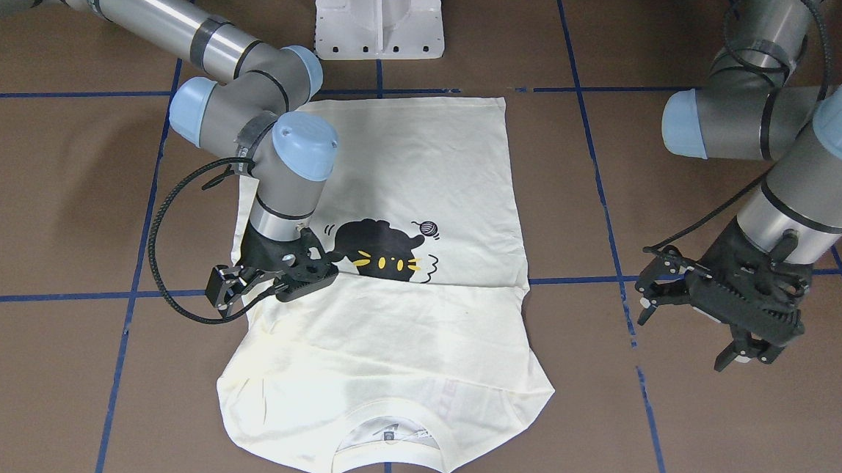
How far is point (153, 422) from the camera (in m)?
0.731
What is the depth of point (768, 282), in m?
0.426
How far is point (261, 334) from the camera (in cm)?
76.4
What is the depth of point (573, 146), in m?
0.965
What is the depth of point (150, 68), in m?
0.996
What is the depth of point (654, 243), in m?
0.887
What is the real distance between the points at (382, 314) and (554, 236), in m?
0.330
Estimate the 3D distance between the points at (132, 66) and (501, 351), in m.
0.885
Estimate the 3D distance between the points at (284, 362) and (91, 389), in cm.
28.2
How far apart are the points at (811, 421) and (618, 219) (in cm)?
41.6
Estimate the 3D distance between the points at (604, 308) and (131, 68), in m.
0.987
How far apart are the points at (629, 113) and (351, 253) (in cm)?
61.8
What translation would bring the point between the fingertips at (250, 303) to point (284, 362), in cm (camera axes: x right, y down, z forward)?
4.8, 9.2, 1.0
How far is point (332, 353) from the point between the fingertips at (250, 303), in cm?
14.5
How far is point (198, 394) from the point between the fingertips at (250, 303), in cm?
15.3
